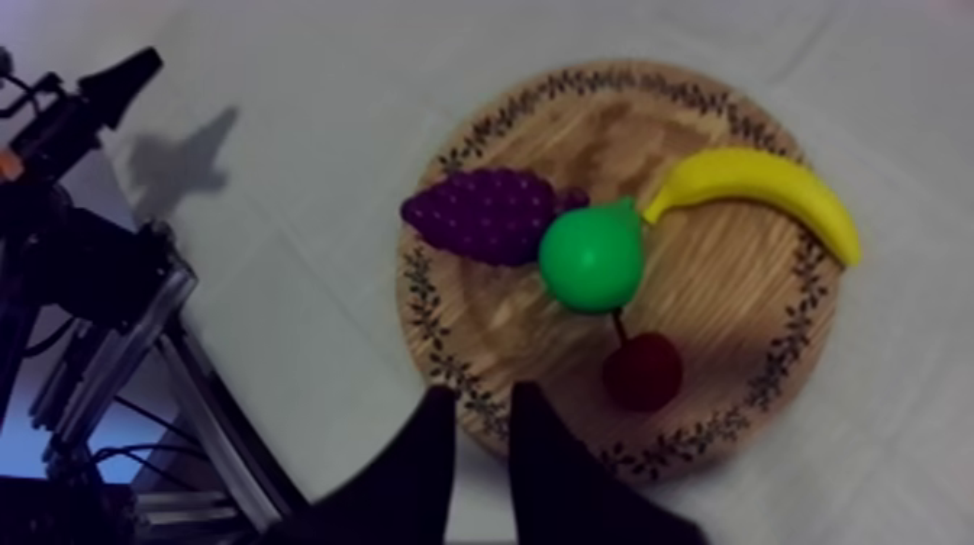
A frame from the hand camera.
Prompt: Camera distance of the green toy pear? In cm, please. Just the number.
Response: 31.7

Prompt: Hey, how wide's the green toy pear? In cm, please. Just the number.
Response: 5.9

